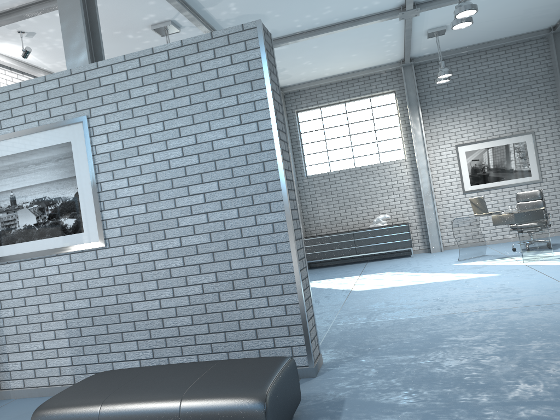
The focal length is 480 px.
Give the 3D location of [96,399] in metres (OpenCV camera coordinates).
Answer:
(-0.93, 0.96, 2.45)

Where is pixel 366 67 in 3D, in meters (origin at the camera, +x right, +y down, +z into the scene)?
(1.80, -2.96, 10.09)

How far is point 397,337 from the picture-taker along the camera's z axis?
3.98 m

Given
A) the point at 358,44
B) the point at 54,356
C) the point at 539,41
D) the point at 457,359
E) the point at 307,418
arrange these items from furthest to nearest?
1. the point at 539,41
2. the point at 358,44
3. the point at 54,356
4. the point at 457,359
5. the point at 307,418

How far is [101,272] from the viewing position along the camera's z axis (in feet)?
12.2

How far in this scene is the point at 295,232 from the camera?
11.2ft

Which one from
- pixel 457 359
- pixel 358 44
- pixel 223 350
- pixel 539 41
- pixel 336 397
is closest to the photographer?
pixel 336 397

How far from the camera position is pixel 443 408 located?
8.24 ft

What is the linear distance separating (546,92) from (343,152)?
4.14 m

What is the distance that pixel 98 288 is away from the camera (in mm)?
3716

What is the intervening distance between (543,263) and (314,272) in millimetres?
4297

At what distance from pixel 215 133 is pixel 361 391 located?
197 cm

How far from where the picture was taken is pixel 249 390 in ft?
7.38

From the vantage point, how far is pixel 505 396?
254 cm

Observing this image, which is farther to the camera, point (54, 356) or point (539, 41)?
point (539, 41)

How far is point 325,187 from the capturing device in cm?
1063

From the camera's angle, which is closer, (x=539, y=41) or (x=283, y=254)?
(x=283, y=254)

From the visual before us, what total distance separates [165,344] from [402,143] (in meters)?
8.00

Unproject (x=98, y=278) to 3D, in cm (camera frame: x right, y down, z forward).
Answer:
(-139, 52, 371)

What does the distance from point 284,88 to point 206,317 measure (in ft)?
26.0

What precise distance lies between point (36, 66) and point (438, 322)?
22.2ft

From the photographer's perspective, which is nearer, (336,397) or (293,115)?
(336,397)

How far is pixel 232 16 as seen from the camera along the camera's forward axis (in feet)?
22.0
